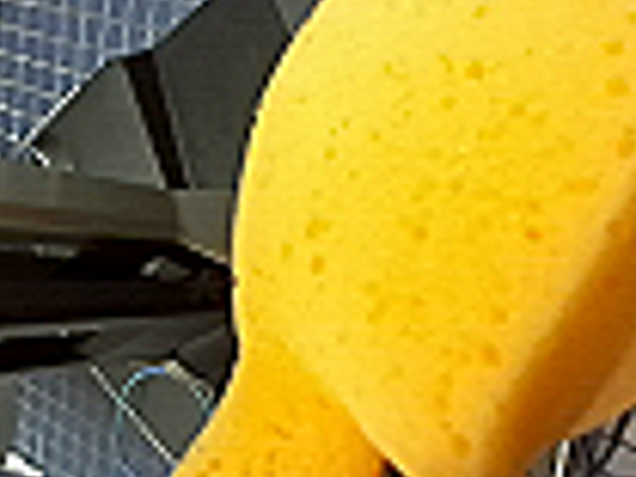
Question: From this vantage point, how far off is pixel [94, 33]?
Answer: Roughly 94.8 cm from the viewpoint.

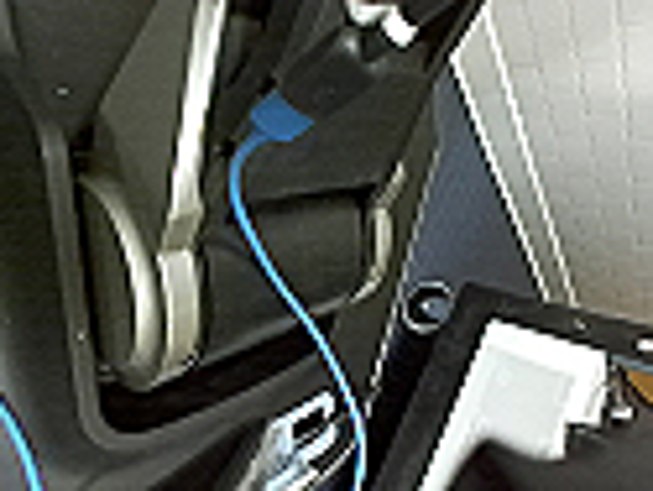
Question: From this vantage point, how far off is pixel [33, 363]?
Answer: Roughly 24.3 cm from the viewpoint.

